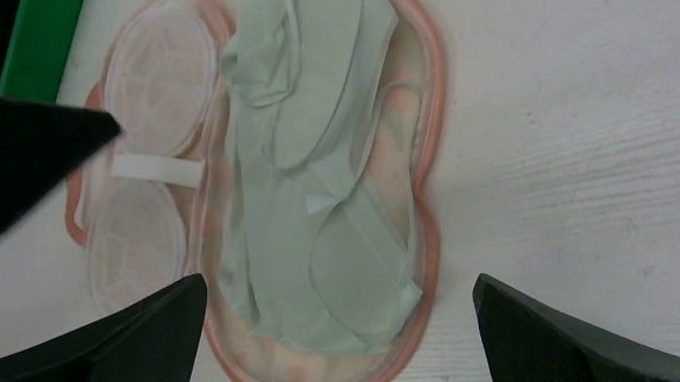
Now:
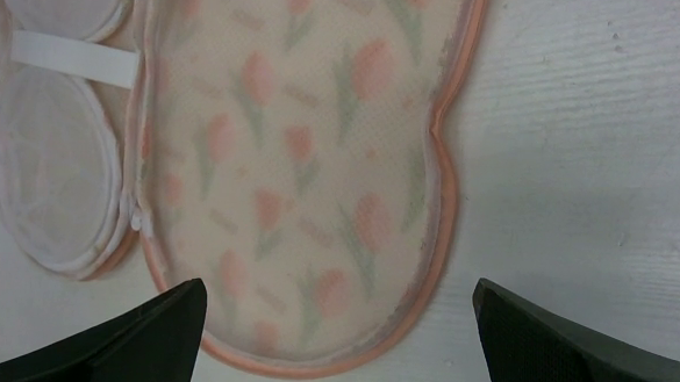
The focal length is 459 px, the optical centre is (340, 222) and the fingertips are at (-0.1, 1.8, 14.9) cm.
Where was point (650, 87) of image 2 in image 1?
[558, 144]
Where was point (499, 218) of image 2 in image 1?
[469, 252]
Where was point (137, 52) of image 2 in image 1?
[203, 161]
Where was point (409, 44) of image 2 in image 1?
[395, 138]
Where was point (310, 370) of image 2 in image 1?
out of view
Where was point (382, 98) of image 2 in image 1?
[378, 175]
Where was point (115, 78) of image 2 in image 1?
[186, 180]
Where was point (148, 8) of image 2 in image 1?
[212, 131]
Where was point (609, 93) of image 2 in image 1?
[532, 151]
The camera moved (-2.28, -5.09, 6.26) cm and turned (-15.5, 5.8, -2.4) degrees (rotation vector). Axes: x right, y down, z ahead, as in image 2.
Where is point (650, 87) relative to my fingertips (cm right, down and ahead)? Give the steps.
Match in image 1: (558, 144)
Lens distortion: small
Without the rotation = (558, 144) rotated by (15.5, -5.8, 2.4) degrees = (524, 22)
Parallax in x = 524 - 650 = -126 px
Pixels from centre = 524 - 340 = 184 px
Depth = (focal length * move right - pixels from centre * move ahead) / parallax = (459 * (-2.28) - 184 * 6.26) / (-126) = (-1046.52 - 1151.84) / (-126) = -2198.36 / (-126) = 17.4 cm
Right of the camera: about 11.9 cm
Down from the camera: about -5.2 cm
From the fingertips = (right, down, depth) - fingertips = (11.9, -5.2, 17.4) - (-0.1, 1.8, 14.9) = (12.0, -7.0, 2.5) cm
Would the fingertips close on that exact spot? no
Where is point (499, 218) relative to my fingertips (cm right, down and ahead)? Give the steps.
Match in image 1: (469, 252)
Lens distortion: small
Without the rotation = (469, 252) rotated by (15.5, -5.8, 2.4) degrees = (423, 132)
Parallax in y = 132 - 218 = -86 px
Pixels from centre = 132 - 222 = -90 px
Depth = (focal length * move down - pixels from centre * move ahead) / parallax = (459 * (-5.09) - (-90) * 6.26) / (-86) = (-2336.31 - (-563.4)) / (-86) = -1772.91 / (-86) = 20.6 cm
Right of the camera = (x - centre x) * depth / focal length = (499 - 340) * 20.6 / 459 = 7.1 cm
Down from the camera = (y - centre y) * depth / focal length = (218 - 222) * 20.6 / 459 = -0.2 cm
From the fingertips = (right, down, depth) - fingertips = (7.1, -0.2, 20.6) - (-0.1, 1.8, 14.9) = (7.2, -2.0, 5.7) cm
Would the fingertips close on that exact spot? no
